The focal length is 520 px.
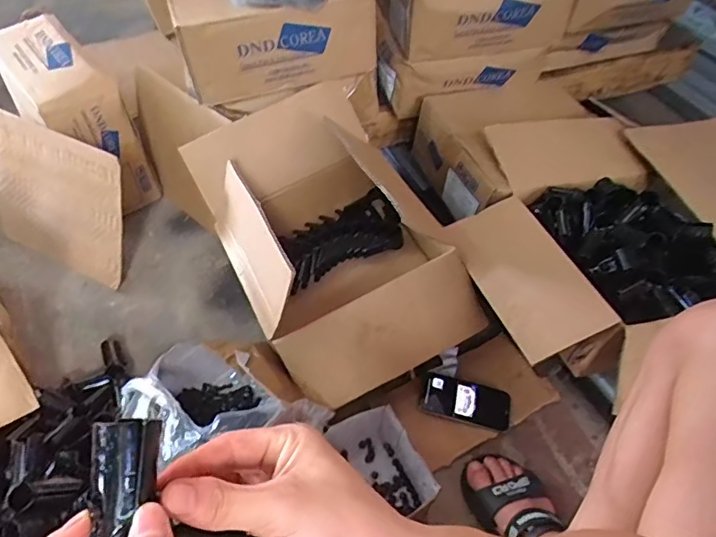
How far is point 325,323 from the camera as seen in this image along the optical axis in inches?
28.99

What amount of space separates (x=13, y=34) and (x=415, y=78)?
2.566 feet

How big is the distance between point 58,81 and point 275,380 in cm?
65.5

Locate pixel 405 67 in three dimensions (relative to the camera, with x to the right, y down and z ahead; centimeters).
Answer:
(9.3, -38.9, 100.5)

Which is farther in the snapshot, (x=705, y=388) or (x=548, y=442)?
(x=548, y=442)

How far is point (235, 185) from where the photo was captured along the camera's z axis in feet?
2.682

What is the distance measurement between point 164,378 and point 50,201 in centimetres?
44.2

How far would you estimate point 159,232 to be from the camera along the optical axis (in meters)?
1.063

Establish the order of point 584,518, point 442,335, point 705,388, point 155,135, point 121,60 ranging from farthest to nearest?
point 121,60
point 155,135
point 442,335
point 584,518
point 705,388

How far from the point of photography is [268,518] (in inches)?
10.11

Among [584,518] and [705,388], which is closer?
[705,388]

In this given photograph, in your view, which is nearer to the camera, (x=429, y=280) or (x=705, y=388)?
(x=705, y=388)

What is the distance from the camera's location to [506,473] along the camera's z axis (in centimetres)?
75.2

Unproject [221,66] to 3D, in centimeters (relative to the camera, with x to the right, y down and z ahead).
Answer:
(-22.2, -32.9, 84.8)

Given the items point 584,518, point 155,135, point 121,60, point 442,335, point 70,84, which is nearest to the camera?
point 584,518

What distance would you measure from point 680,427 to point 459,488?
15.53 inches

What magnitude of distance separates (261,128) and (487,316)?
0.497 m

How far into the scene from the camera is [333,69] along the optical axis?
3.146 feet

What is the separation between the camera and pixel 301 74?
0.901 meters

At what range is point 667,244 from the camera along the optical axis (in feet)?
2.544

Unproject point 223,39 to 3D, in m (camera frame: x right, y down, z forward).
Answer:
(-0.211, -0.360, 0.815)

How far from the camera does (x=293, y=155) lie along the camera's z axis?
942 mm

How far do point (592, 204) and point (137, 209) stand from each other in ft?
2.852
